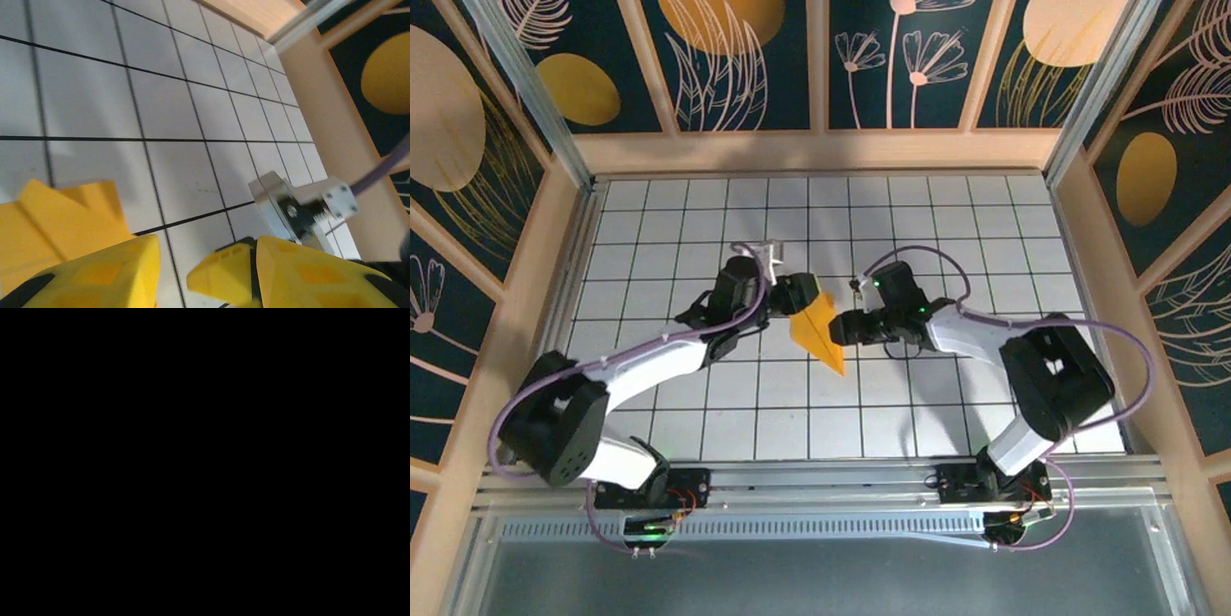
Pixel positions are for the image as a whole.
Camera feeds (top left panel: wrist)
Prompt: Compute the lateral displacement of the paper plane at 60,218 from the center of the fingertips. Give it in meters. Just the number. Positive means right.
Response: -0.118

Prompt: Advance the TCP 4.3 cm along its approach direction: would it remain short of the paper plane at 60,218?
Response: yes

